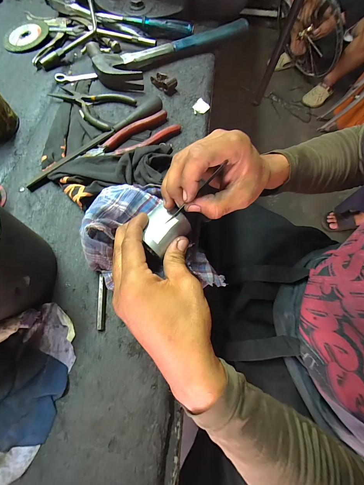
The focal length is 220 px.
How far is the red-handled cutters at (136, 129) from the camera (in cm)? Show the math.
Edges: (85, 155), (167, 119)
Physical size parallel to the image plane ≈ 14.4 cm
Size in the image = √((167 - 85)² + (155 - 119)²) = 90 px
Depth = focal length × physical size / size in the image = 220 × 14.4 / 90 = 35.2 cm
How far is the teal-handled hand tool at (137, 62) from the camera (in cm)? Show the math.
Edges: (89, 56), (248, 29)
Physical size parallel to the image plane ≈ 31.8 cm
Size in the image = √((248 - 89)² + (56 - 29)²) = 161 px
Depth = focal length × physical size / size in the image = 220 × 31.8 / 161 = 43.5 cm
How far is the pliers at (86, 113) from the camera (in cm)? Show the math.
Edges: (48, 95), (136, 103)
Physical size parallel to the image plane ≈ 15.4 cm
Size in the image = √((136 - 48)² + (103 - 95)²) = 88 px
Depth = focal length × physical size / size in the image = 220 × 15.4 / 88 = 38.5 cm
